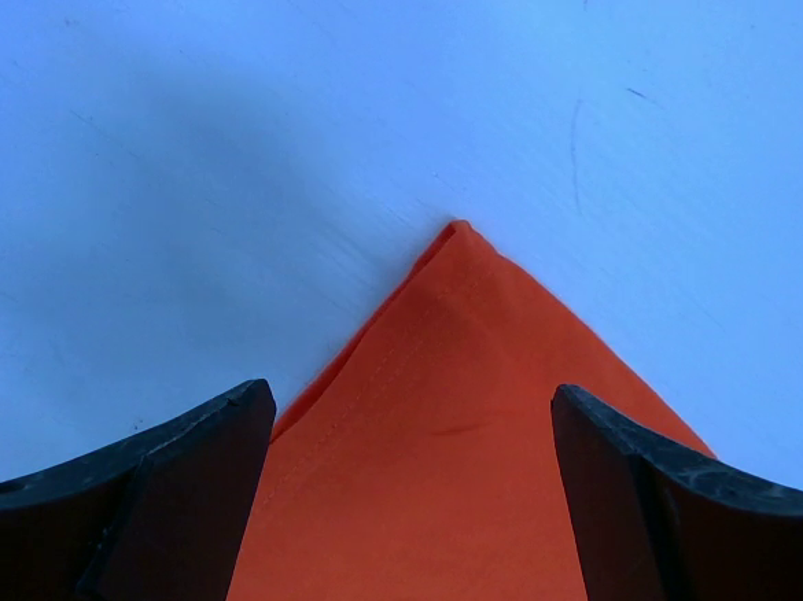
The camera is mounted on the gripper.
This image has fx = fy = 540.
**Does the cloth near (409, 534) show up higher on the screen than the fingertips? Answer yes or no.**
no

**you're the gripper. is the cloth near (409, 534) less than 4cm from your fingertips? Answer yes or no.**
no

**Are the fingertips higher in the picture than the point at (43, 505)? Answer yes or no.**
yes

